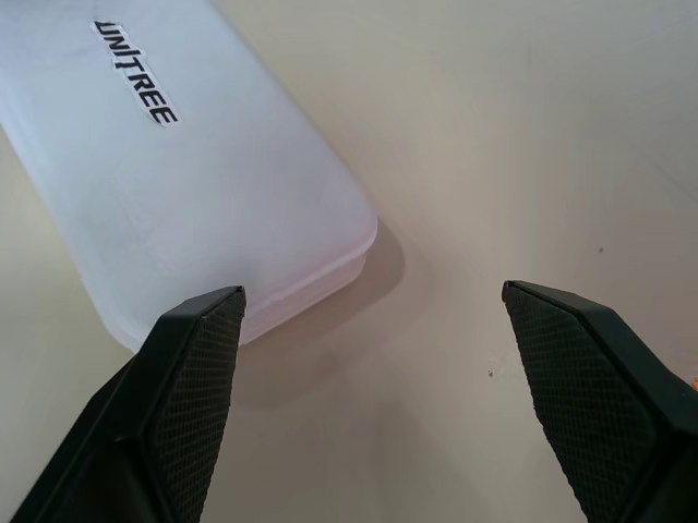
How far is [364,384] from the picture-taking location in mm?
130

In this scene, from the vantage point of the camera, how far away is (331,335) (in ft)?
0.456

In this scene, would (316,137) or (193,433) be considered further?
(316,137)

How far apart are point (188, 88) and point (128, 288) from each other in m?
0.073

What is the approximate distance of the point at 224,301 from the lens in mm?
90

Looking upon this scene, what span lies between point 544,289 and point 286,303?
0.216 ft

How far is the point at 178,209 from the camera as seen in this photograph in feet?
0.382

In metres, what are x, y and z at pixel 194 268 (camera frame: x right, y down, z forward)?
(-0.037, 0.002, 0.107)

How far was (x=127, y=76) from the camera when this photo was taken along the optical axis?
0.450 feet

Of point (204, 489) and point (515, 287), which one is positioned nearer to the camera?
point (204, 489)

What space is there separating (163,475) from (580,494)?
66 mm

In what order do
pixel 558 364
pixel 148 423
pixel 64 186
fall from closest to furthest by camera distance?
pixel 148 423
pixel 558 364
pixel 64 186

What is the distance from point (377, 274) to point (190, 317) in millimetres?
88

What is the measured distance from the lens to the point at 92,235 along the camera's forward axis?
11.0 cm

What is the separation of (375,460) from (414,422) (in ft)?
0.052

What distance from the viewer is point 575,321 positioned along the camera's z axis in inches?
2.82

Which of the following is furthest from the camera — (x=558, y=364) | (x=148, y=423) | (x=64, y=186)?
(x=64, y=186)

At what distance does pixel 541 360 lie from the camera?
8.6 cm

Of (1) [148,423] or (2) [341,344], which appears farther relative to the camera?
(2) [341,344]

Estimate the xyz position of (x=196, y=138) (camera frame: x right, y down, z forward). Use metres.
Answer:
(-0.045, -0.037, 0.131)

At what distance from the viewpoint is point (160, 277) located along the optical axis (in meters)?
0.105

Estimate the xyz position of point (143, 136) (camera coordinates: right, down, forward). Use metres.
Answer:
(-0.059, -0.037, 0.127)

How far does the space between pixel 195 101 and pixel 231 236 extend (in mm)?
53
